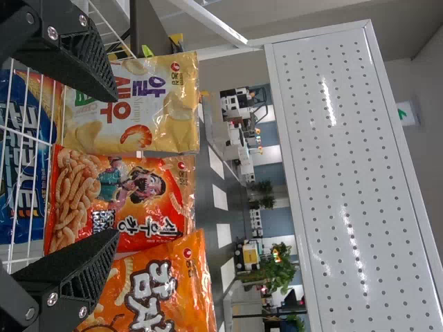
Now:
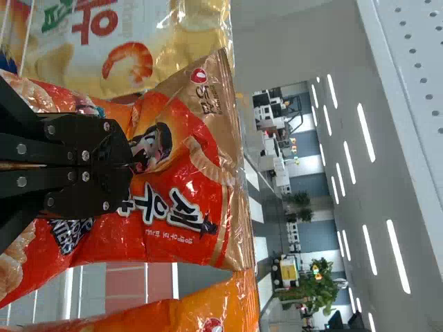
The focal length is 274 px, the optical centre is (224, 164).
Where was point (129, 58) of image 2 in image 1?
[138, 134]
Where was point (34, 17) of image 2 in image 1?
[67, 93]
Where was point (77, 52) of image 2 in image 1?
[105, 127]
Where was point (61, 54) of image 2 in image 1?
[94, 127]
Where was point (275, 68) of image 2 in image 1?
[239, 71]
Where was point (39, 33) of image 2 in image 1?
[72, 106]
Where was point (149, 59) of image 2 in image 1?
[150, 135]
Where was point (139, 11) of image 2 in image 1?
[143, 105]
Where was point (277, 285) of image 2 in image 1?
[239, 268]
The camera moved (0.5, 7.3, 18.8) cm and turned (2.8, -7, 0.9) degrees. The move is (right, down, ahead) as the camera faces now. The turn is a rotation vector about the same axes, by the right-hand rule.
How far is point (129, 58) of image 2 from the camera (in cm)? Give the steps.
Match in image 1: (138, 134)
Lens distortion: small
With the camera's turn undone = (138, 134) rotated by (-2.8, 7, -0.9) degrees = (174, 149)
Shift in y = 149 - 58 = 91 px
Pixels from centre = 149 - 164 = -15 px
Depth = (focal length * move down - pixels from centre * move ahead) / shift = (274 * 7.3 - (-15) * 18.8) / 91 = (2000.2 - (-282)) / 91 = 2282.2 / 91 = 25.1 cm
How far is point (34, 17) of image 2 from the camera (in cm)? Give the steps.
Match in image 1: (67, 93)
Lens distortion: small
With the camera's turn undone = (67, 93) rotated by (-2.8, 7, -0.9) degrees = (109, 113)
Shift in y = 113 - 17 = 96 px
Pixels from centre = 113 - 164 = -51 px
Depth = (focal length * move down - pixels from centre * move ahead) / shift = (274 * 7.3 - (-51) * 18.8) / 96 = (2000.2 - (-958.8)) / 96 = 2959 / 96 = 30.8 cm
